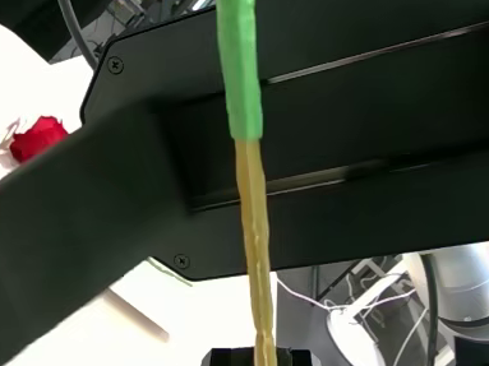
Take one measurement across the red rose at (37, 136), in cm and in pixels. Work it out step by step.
Actual span ≈ 7.0 cm
Opposite edges: (12, 152), (61, 122)
Span in the image = √((61 − 12)² + (152 − 122)²) = 57 px
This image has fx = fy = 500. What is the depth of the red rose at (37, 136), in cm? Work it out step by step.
Distance from the camera = focal length × actual span / span in the image = 500 × 7.0 / 57 = 61.4 cm
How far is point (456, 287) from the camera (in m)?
0.34
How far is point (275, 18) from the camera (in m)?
0.11
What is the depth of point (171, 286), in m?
0.67
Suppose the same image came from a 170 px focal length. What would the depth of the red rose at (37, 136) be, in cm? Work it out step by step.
Distance from the camera = focal length × actual span / span in the image = 170 × 7.0 / 57 = 20.9 cm
